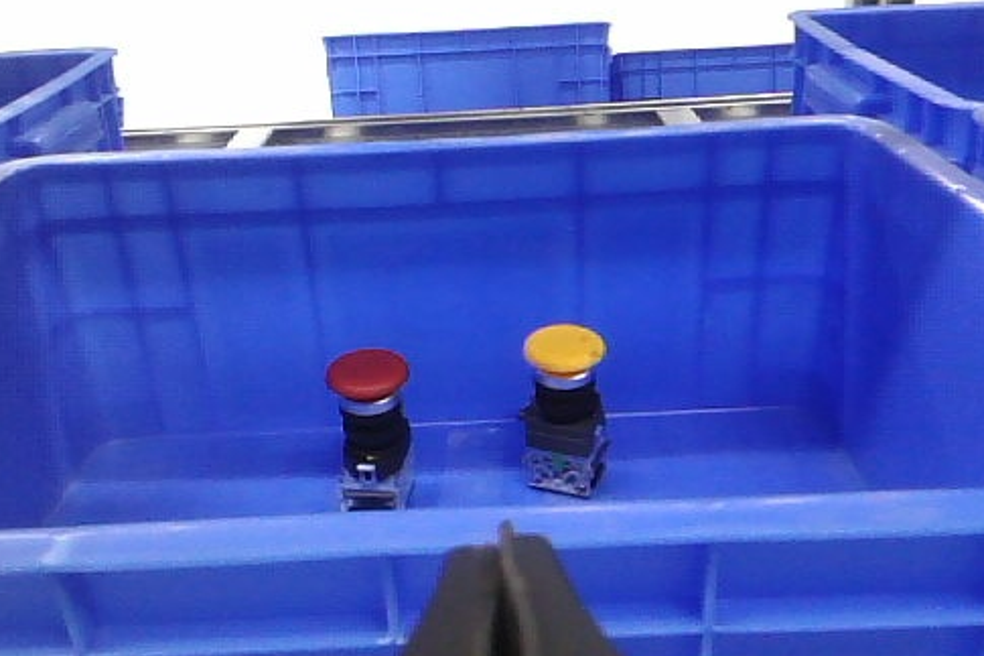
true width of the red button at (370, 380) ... 1.5 in
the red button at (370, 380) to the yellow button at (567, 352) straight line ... 3.6 in
